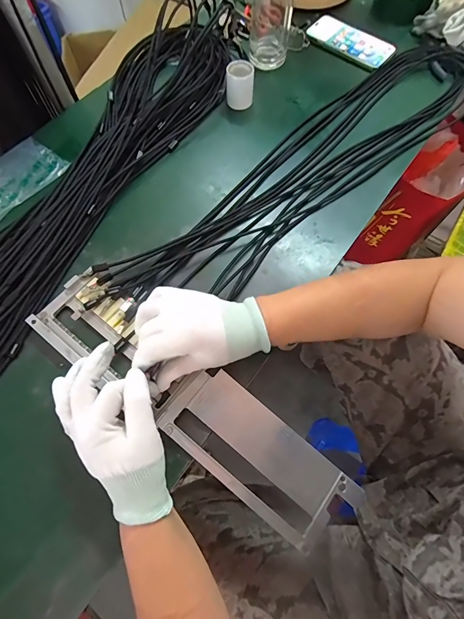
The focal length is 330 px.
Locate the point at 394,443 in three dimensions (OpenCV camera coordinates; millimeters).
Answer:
(213, 176, 433)

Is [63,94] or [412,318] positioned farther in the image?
[63,94]

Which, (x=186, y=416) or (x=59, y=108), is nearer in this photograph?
(x=186, y=416)

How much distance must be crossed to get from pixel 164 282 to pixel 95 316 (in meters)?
0.09

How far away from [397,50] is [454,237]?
361 mm

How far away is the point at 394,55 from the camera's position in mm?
586

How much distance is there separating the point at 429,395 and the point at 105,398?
0.37 m

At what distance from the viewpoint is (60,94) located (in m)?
0.53

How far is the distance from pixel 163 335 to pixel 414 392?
310mm

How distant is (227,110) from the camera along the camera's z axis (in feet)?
1.80

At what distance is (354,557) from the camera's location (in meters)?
0.41

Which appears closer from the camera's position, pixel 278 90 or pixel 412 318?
pixel 412 318

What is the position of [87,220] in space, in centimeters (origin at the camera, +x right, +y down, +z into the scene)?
(-19.3, -12.0, 44.2)

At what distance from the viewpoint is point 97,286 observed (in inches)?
15.76

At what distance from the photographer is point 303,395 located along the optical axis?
3.839 feet

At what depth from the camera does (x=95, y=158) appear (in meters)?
0.46

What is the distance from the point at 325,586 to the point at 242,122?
0.68 m

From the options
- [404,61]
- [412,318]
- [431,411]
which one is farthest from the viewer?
[404,61]

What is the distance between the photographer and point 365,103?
0.54 m

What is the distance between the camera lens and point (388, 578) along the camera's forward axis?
0.34 m

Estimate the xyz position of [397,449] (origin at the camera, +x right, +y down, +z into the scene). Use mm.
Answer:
(218, 183, 433)

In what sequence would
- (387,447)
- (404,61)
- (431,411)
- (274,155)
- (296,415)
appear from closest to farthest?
(431,411), (387,447), (274,155), (404,61), (296,415)

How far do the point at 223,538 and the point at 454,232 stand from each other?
0.70 meters
